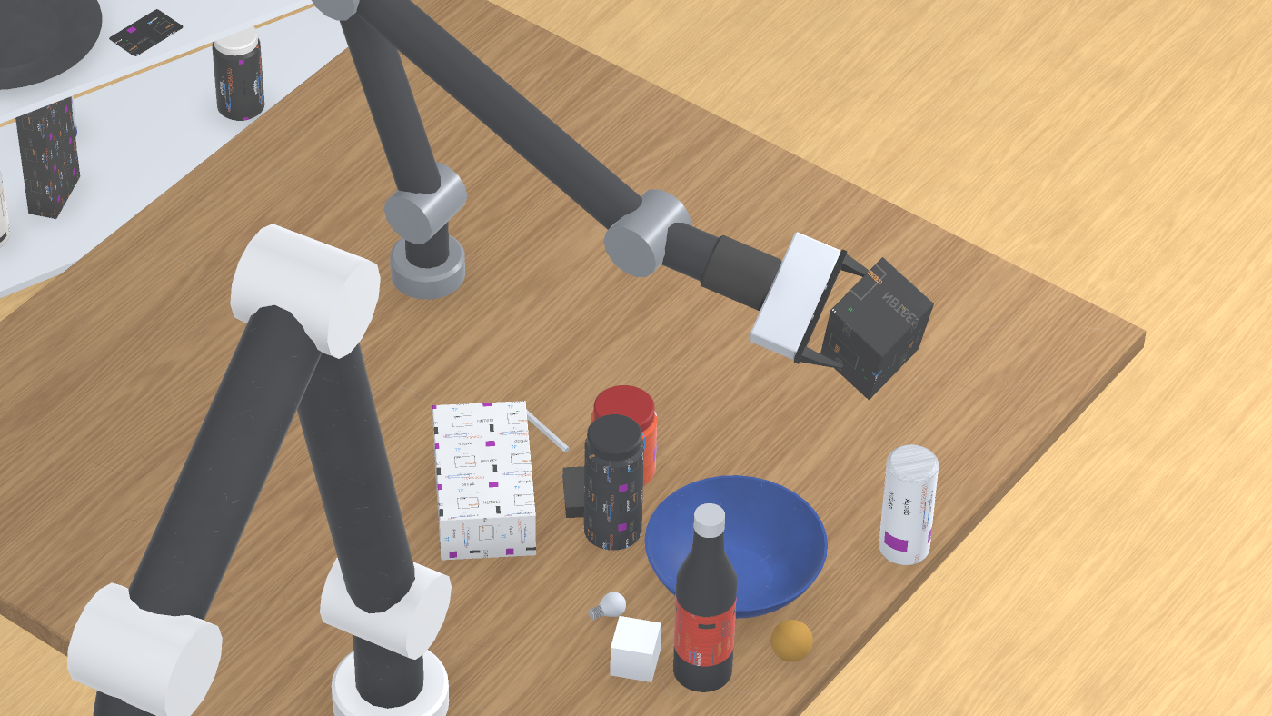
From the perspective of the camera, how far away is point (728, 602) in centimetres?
361.7

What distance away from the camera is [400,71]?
3.94m

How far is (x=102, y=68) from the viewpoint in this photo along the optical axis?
15.861 ft

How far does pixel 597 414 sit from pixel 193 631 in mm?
884

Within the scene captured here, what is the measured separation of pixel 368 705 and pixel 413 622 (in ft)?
0.50

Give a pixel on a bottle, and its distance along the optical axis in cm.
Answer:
(705,607), 360.9 cm

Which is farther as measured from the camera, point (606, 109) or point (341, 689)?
point (606, 109)

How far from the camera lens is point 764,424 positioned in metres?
3.97

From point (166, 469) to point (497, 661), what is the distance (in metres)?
0.44

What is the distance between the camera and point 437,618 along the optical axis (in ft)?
11.74

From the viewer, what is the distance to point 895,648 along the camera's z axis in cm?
455.6

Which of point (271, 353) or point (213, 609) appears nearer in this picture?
point (271, 353)

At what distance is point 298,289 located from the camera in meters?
3.10

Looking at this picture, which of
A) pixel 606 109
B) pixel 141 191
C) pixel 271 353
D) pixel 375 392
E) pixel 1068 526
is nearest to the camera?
pixel 271 353

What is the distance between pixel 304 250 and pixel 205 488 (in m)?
0.22

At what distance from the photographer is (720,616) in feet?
11.89

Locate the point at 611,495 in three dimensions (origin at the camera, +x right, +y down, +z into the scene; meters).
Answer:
(-0.026, 0.141, 3.767)

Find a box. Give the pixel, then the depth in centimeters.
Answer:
(876, 327), 366.3 centimeters

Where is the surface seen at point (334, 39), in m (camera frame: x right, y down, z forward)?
(-0.438, -0.463, 5.345)
